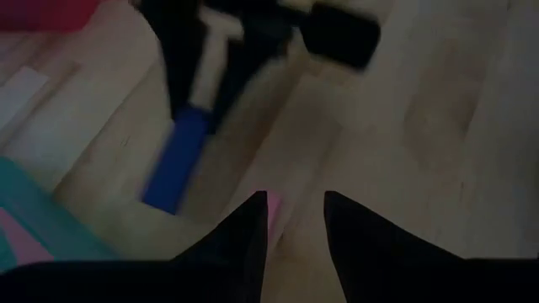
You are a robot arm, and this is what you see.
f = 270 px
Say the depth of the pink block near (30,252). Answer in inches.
7.1
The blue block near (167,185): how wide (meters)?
0.022
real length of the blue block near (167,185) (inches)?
2.8
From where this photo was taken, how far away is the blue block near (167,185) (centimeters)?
17.5
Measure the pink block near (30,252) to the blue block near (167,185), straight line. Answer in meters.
0.104
